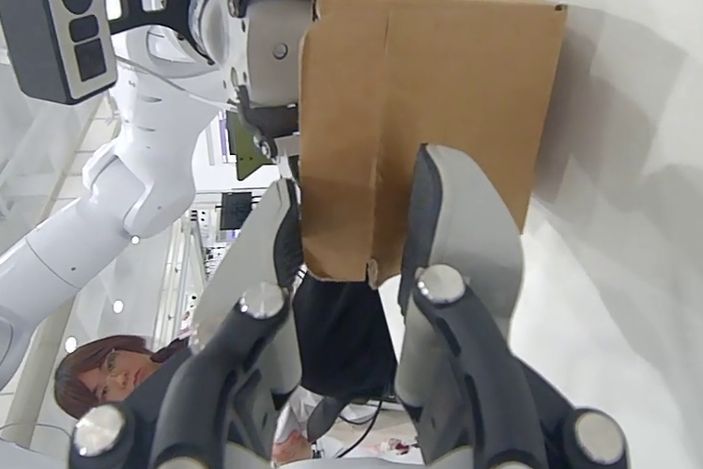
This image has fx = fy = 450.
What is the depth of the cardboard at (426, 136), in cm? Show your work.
Physical size ≈ 7.8 cm
Endpoints: (301, 130), (540, 143)
Size in the image = √((540 - 301)² + (143 - 130)²) = 239 px
Distance = focal length × physical size / size in the image = 450 × 7.8 / 239 = 14.7 cm
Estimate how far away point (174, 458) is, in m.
0.061
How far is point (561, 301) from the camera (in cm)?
17.4
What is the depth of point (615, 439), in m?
0.068
